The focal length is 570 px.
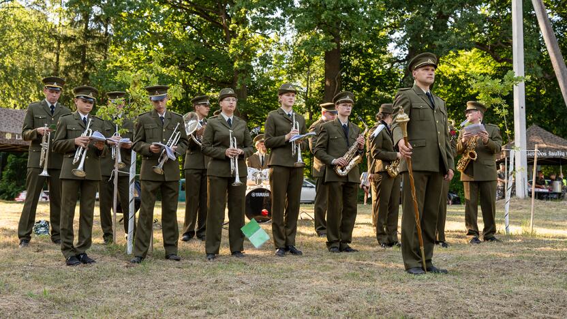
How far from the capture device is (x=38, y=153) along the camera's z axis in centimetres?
844

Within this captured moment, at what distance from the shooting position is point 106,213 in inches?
359

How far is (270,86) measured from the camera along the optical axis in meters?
26.4

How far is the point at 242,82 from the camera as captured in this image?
24.3 meters

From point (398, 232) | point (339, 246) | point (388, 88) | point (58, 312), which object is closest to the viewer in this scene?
point (58, 312)

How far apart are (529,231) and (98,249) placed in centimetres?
758

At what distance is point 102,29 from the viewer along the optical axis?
95.0ft

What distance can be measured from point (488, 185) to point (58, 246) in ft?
22.6

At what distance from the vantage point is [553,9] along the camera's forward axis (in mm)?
26781

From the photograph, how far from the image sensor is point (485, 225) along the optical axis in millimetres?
9531

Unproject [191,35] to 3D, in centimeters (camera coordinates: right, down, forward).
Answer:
(-437, -588, 2689)

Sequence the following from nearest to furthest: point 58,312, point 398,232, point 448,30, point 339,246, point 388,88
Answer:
point 58,312 → point 339,246 → point 398,232 → point 448,30 → point 388,88

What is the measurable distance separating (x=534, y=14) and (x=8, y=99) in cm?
2620

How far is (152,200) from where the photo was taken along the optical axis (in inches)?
295

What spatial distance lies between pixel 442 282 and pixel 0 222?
9022 millimetres

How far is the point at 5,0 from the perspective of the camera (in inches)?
1218

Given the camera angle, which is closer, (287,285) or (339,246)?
(287,285)

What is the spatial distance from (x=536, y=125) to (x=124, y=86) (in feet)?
59.4

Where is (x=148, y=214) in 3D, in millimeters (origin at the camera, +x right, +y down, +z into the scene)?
(-1758, 716, 7422)

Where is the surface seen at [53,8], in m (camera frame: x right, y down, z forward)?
(-12.61, -8.28, 31.16)

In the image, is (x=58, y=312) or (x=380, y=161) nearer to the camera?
(x=58, y=312)

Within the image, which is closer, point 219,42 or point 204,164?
point 204,164

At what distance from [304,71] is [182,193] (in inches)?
349
